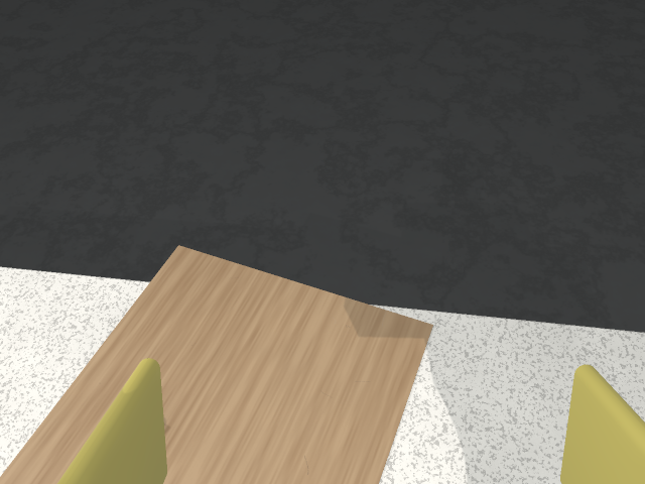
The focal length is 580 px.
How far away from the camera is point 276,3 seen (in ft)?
7.969

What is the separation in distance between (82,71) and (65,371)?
2.010 meters

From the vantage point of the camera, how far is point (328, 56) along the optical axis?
2129 mm

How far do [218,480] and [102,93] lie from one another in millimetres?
1946

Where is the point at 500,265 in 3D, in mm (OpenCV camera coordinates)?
(442, 59, 1439)

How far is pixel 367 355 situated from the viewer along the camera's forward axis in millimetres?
384

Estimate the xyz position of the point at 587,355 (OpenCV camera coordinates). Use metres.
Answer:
(0.173, 0.074, 0.379)

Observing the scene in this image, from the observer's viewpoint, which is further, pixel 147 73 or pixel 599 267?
pixel 147 73

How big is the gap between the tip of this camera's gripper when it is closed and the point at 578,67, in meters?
2.223

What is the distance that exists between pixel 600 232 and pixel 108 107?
157.9 cm

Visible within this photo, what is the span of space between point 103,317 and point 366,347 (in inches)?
7.42

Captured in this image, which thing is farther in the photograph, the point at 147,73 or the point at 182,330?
the point at 147,73

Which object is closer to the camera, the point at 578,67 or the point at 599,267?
the point at 599,267

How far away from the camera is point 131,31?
2310mm

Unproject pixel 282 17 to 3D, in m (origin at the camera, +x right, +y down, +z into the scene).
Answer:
(-0.161, -0.909, 2.344)

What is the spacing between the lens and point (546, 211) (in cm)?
155.9

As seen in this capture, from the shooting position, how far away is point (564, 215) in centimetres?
154.7

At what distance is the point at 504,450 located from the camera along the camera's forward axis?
0.339m

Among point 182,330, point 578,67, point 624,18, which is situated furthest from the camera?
point 624,18

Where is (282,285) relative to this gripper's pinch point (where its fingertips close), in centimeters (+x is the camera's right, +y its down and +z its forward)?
(-3.6, 0.4, 33.5)

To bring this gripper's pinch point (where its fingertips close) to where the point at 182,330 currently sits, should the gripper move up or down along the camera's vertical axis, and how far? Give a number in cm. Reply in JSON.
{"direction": "down", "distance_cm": 3.3}

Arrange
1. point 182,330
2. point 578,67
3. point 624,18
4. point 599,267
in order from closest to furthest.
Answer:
point 182,330, point 599,267, point 578,67, point 624,18

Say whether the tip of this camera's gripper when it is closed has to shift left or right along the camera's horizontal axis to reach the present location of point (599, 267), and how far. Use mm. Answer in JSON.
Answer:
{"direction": "right", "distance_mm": 674}

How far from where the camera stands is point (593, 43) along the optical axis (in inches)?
83.59

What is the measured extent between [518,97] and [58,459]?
1.868 meters

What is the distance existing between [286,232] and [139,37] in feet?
4.061

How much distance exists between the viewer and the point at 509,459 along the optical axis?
33.5cm
